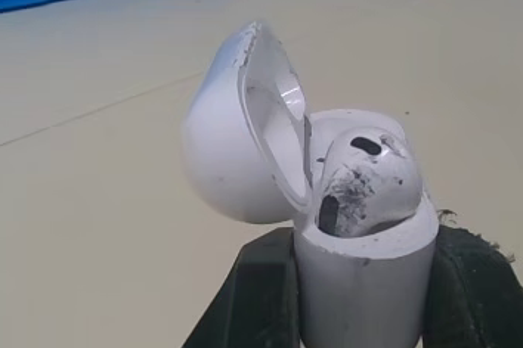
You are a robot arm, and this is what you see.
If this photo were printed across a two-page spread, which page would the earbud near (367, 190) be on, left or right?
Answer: right
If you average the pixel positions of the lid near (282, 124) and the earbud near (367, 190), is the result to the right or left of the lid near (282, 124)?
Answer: right
